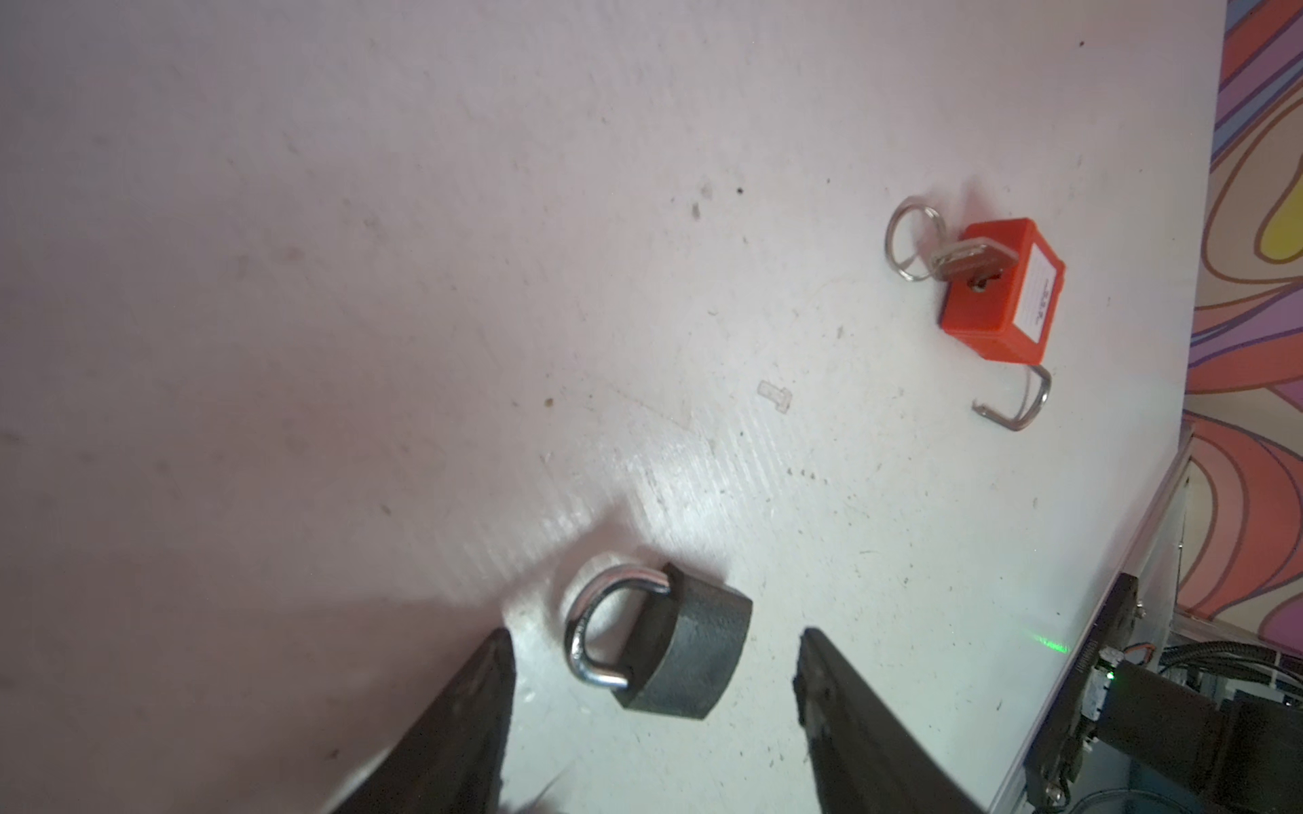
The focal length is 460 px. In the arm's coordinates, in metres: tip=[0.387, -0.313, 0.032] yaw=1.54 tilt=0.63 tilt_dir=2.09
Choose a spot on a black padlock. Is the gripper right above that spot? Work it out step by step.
Black padlock: at (672, 671)
Going straight down, the gripper lands at: (607, 613)
Gap right in the image ≈ 0.011 m
Gap up in the image ≈ -0.011 m
Image right, in the arm's axes = (cos(yaw), sin(yaw)) = (cos(1.54), sin(1.54)) = (0.031, 1.000)
Image up, in the arm's axes = (-sin(yaw), cos(yaw)) = (-1.000, 0.031)
Move = gap right * image right + gap up * image up = 0.011 * (0.031, 1.000) + (-0.011) * (-1.000, 0.031) = (0.011, 0.011) m
Target = tip + move = (0.387, -0.313) + (0.011, 0.011) = (0.398, -0.302) m
Distance to move = sqrt(0.011^2 + 0.011^2) = 0.016 m
Lined up (within 0.02 m)? 0.016 < 0.02, so yes
